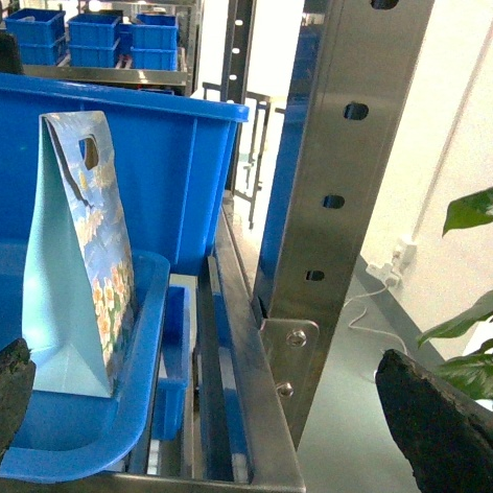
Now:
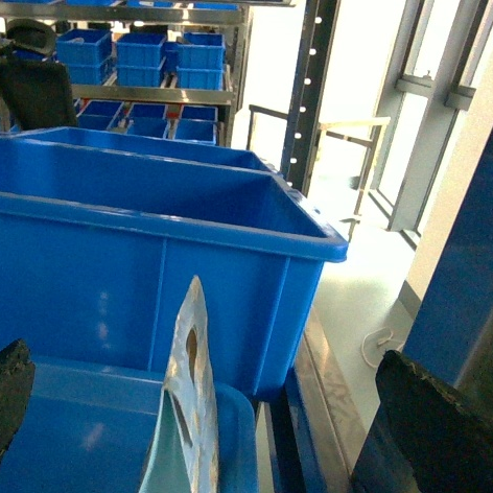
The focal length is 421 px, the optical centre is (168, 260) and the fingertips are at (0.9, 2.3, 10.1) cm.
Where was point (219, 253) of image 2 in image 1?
[136, 121]
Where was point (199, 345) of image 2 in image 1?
[102, 161]
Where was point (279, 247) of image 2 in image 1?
[186, 107]
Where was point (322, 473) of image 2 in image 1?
[225, 295]
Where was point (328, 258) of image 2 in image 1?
[231, 117]
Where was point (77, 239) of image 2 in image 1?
[2, 111]
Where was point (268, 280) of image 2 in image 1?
[181, 145]
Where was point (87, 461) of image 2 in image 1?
[14, 310]
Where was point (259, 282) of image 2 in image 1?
[173, 148]
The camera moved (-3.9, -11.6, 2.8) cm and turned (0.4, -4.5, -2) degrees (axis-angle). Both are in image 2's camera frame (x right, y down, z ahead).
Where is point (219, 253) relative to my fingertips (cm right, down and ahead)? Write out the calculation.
Match in image 1: (136, 121)
Lens distortion: small
With the camera's turn undone = (136, 121) rotated by (-0.4, 4.5, 2) degrees = (174, 124)
Disparity in y = 124 - 253 = -129 px
Pixels from centre = 124 - 260 = -136 px
Depth = (focal length * move down - pixels from centre * move ahead) / disparity = (421 * (-11.6) - (-136) * 2.8) / (-129) = (-4883.6 - (-380.8)) / (-129) = -4502.8 / (-129) = 34.9 cm
Right of the camera = (x - centre x) * depth / focal length = (219 - 168) * 34.9 / 421 = 4.2 cm
Down from the camera = (y - centre y) * depth / focal length = (253 - 260) * 34.9 / 421 = -0.6 cm
From the fingertips = (right, down, depth) - fingertips = (4.2, -0.6, 34.9) - (0.9, 2.3, 10.1) = (3.3, -2.9, 24.8) cm
Between the fingers? no
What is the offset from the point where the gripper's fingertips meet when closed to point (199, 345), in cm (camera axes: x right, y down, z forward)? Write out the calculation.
Match in image 1: (102, 161)
Lens distortion: small
With the camera's turn undone = (102, 161) rotated by (-0.4, 4.5, 2) degrees = (139, 163)
Disparity in y = 163 - 345 = -182 px
Pixels from centre = 163 - 260 = -97 px
Depth = (focal length * move down - pixels from centre * move ahead) / disparity = (421 * (-11.6) - (-97) * 2.8) / (-182) = (-4883.6 - (-271.6)) / (-182) = -4612 / (-182) = 25.3 cm
Right of the camera = (x - centre x) * depth / focal length = (199 - 168) * 25.3 / 421 = 1.9 cm
Down from the camera = (y - centre y) * depth / focal length = (345 - 260) * 25.3 / 421 = 5.1 cm
From the fingertips = (right, down, depth) - fingertips = (1.9, 5.1, 25.3) - (0.9, 2.3, 10.1) = (1.0, 2.8, 15.2) cm
Between the fingers? no
